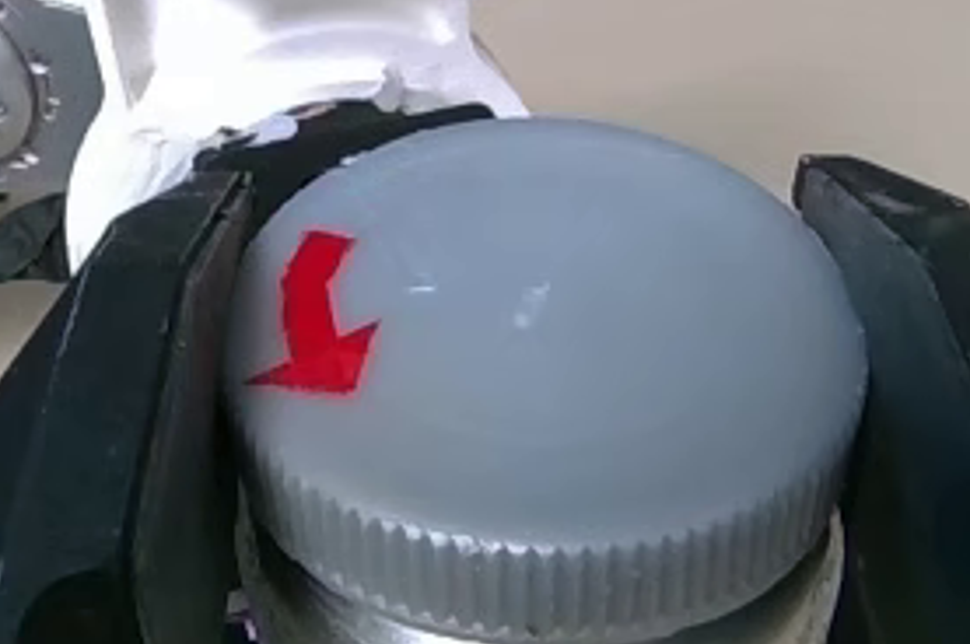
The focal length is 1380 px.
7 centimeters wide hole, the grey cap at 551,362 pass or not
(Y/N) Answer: Y
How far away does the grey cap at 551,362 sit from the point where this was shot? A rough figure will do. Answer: 11 centimeters
